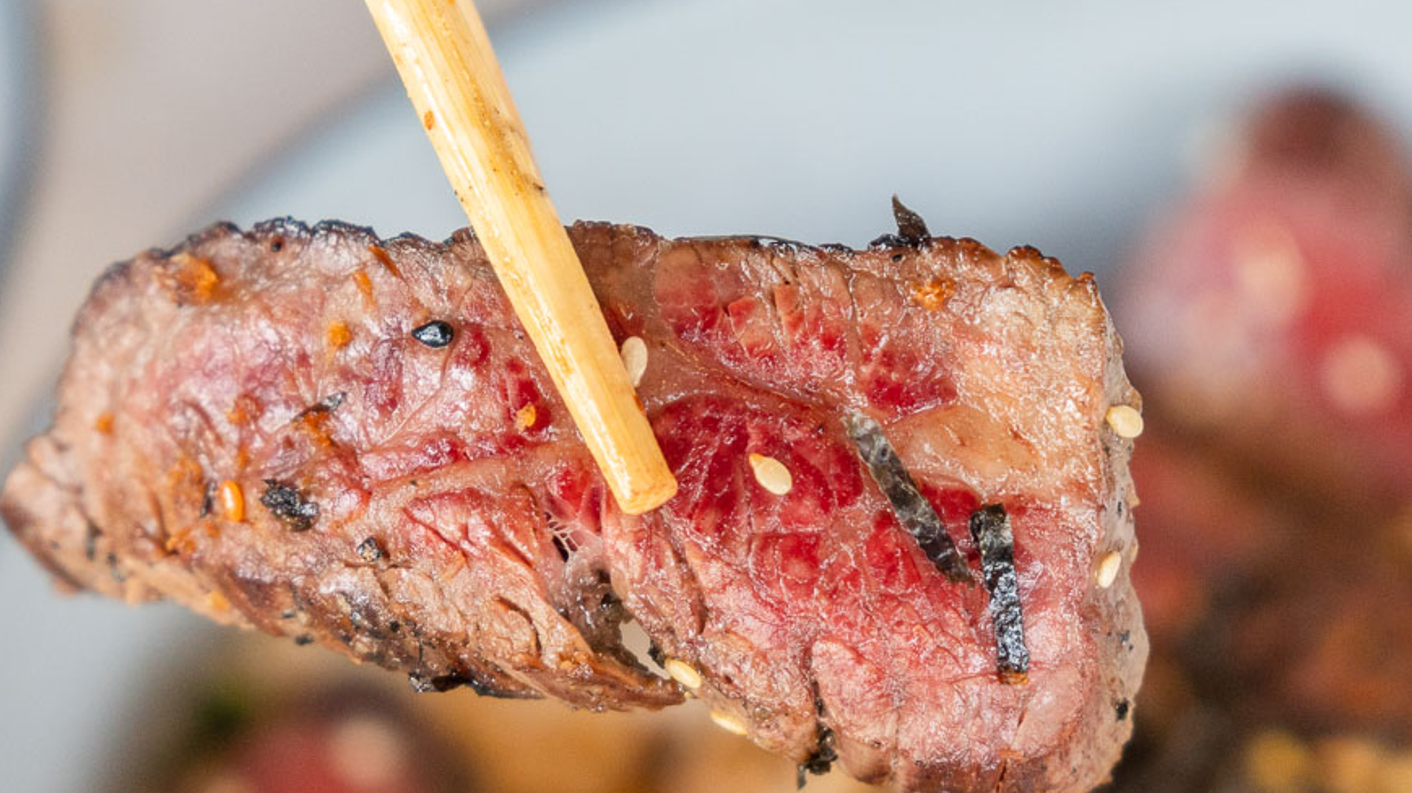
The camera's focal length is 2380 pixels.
**Question:** What's the spatial distance between the nori strip at (1003, 589) and the slice of beef at (517, 545), in centimetres?
**Answer:** About 2.7 centimeters, straight-line.

**Question:** How long would a straight line from the surface at (129, 467) to the surface at (863, 372) be, in centimetres?
**Answer:** ~4.3 centimeters

**Question:** 8 centimeters: is the slice of beef at (517, 545) farther than that from the camera? (Y/N)
**Answer:** Y

**Question:** Estimate the distance from the camera to the nori strip at (1003, 589). I need it in centimetres.
**Answer:** Approximately 12.8 centimeters.

**Question:** Is the surface at (863, 372) less than 10 centimeters from the camera? (Y/N)
**Answer:** N

**Question:** Between the surface at (811, 408) and the surface at (478, 376), what's the distance, in centimetres?
**Answer:** Best guess: 1.9 centimeters.

**Question:** Less than 20 centimeters from the camera: is that where the surface at (478, 376) is? (Y/N)
**Answer:** Y

